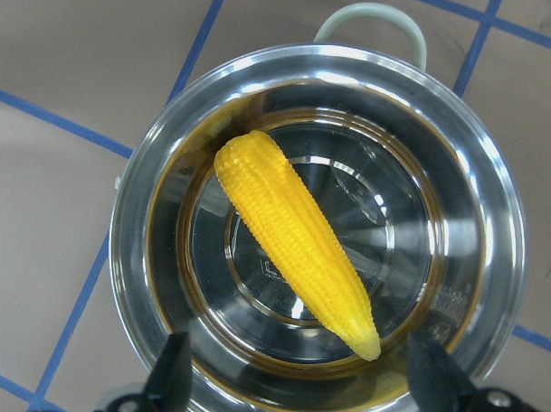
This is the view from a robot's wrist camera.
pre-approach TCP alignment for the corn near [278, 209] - 0.1 in to the left, 1.4 in up
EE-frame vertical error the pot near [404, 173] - 2.3 in up
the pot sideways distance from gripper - 3.6 in to the right
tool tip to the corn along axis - 5.0 in
